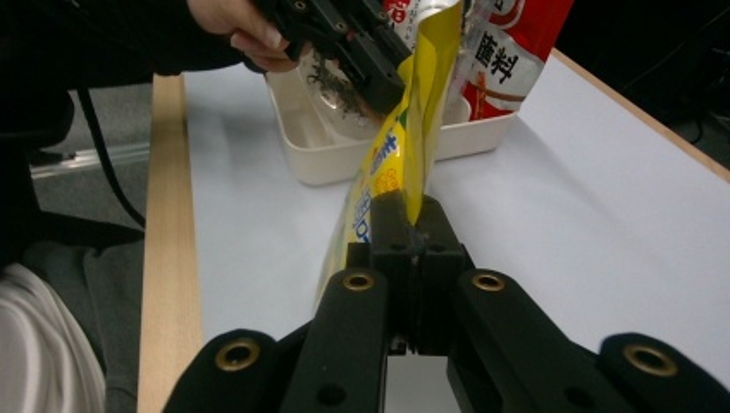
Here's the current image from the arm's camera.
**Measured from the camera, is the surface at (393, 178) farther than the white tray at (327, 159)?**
no

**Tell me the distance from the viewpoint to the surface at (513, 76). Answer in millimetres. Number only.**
317

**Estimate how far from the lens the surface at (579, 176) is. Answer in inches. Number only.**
14.4

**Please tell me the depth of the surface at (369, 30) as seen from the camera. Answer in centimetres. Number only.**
21.8

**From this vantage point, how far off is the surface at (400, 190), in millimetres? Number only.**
118

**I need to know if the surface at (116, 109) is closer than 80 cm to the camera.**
no

